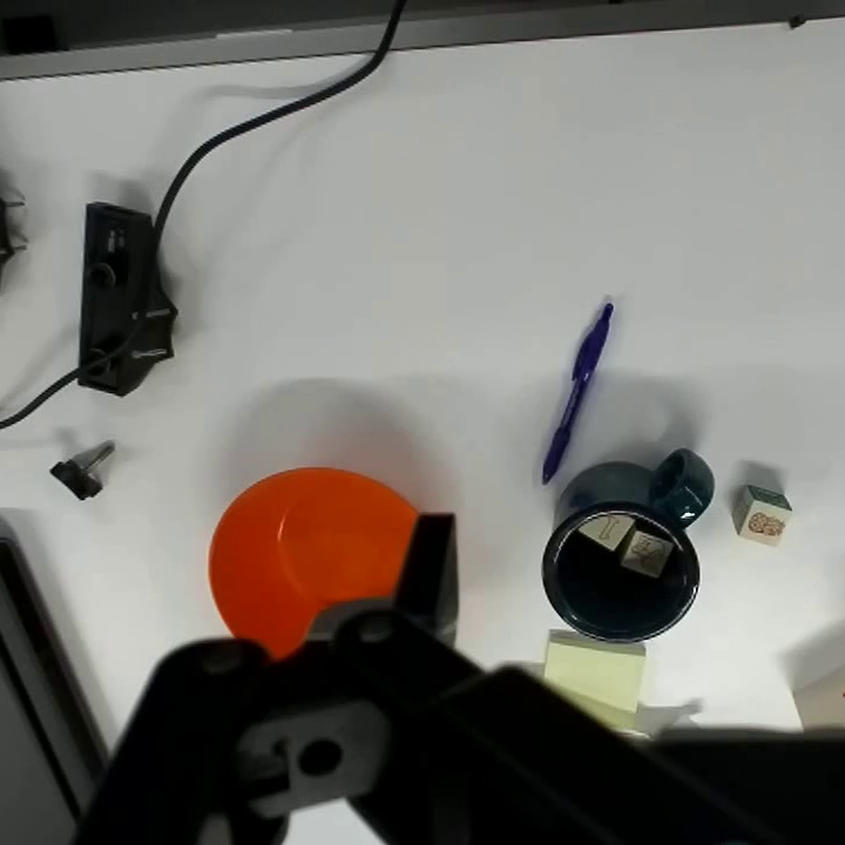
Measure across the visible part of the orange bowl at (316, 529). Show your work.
Real size ≈ 15.7 cm
Opposite edges: (215, 602), (398, 494)
Size in pixels = √((398 - 215)² + (602 - 494)²) = 212 px
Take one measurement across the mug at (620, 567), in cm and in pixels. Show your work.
Real size ≈ 12.6 cm
Opposite edges: (609, 641), (637, 465)
Size in pixels = √((637 - 609)² + (641 - 465)²) = 178 px
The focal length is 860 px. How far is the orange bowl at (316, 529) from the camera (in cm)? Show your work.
Distance = focal length × real size / size in pixels = 860 × 15.7 / 212 = 63.7 cm
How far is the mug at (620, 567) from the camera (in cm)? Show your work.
Distance = focal length × real size / size in pixels = 860 × 12.6 / 178 = 60.9 cm
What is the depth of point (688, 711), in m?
0.701
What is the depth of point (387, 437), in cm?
64.8
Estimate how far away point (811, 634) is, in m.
0.670
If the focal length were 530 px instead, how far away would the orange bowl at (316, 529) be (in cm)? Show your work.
Distance = focal length × real size / size in pixels = 530 × 15.7 / 212 = 39.2 cm
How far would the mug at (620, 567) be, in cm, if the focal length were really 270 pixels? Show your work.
Distance = focal length × real size / size in pixels = 270 × 12.6 / 178 = 19.1 cm
